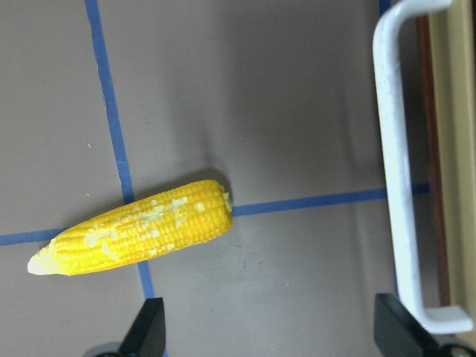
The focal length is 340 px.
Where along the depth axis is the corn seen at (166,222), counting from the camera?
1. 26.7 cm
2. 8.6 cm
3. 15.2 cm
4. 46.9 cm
1
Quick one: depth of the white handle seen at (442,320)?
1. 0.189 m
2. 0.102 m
1
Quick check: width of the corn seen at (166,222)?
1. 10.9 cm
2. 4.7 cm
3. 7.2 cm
2
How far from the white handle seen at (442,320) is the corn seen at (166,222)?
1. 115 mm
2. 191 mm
2
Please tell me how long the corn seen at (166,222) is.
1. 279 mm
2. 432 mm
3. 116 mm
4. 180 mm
4
